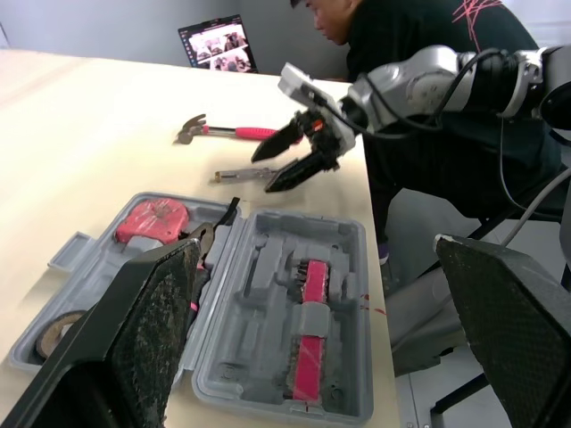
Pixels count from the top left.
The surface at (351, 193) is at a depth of 40.6 cm.
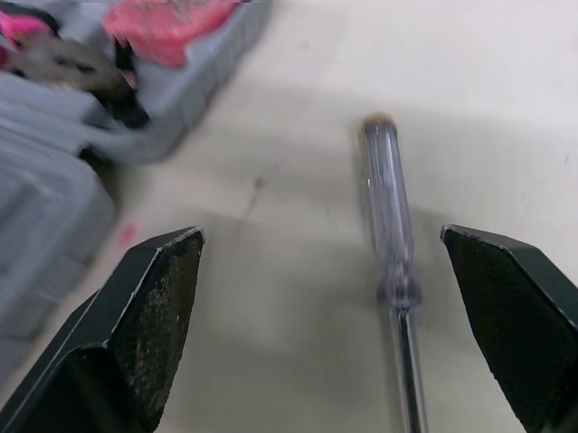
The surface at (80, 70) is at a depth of 14.2 cm.
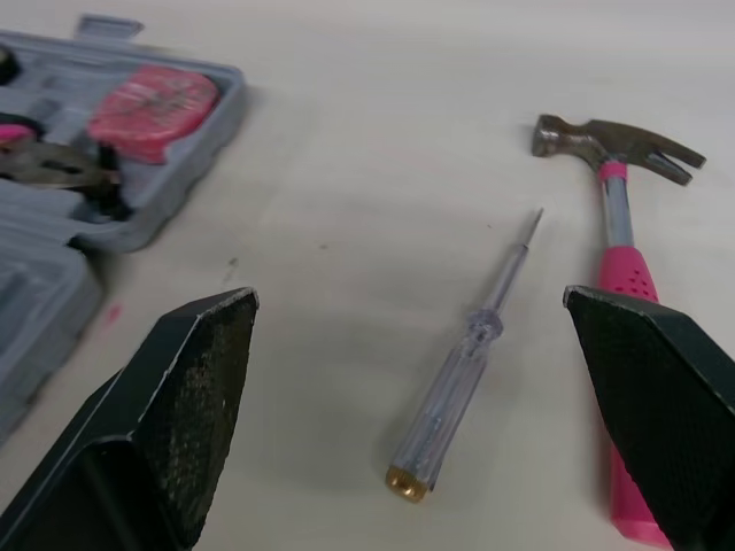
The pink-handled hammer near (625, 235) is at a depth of 18.5 cm.
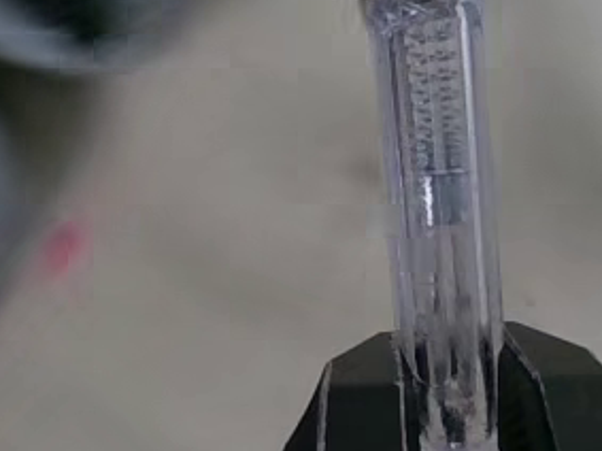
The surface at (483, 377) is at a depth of 9.3 cm.
